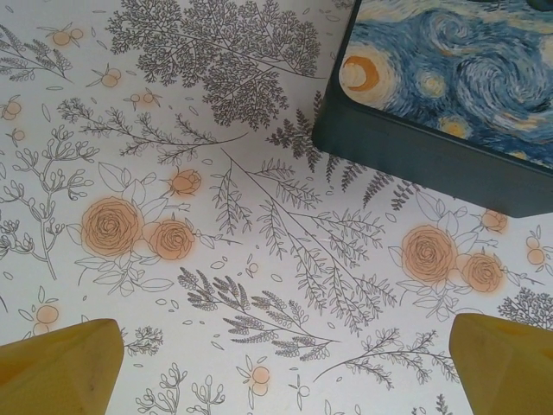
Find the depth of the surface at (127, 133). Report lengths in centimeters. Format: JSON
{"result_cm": 23.3}
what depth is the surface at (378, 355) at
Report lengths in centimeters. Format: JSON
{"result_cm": 22.0}
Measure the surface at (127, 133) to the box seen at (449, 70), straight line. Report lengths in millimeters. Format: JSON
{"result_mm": 204}
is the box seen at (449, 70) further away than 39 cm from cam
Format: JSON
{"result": false}
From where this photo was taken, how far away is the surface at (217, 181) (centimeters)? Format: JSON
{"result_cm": 23.2}
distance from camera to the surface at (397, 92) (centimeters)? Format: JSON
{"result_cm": 17.0}
